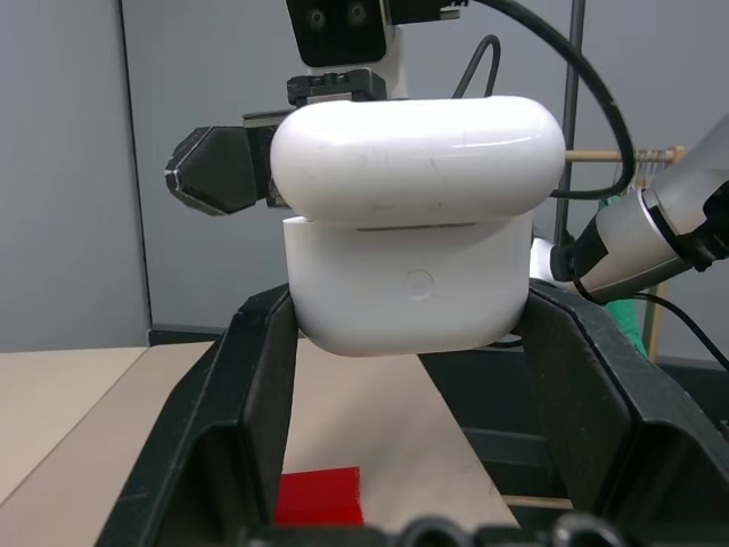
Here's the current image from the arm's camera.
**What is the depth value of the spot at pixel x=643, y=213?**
30.4 cm

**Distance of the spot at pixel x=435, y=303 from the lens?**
9.0 cm

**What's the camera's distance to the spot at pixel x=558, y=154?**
7.4 cm

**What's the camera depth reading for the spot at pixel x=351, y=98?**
17.9 cm

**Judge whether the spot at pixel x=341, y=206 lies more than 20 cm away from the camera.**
no

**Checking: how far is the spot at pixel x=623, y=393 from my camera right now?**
6.2 cm

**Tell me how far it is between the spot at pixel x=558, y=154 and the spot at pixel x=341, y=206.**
3.7 cm

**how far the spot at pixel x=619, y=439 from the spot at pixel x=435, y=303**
3.9 cm

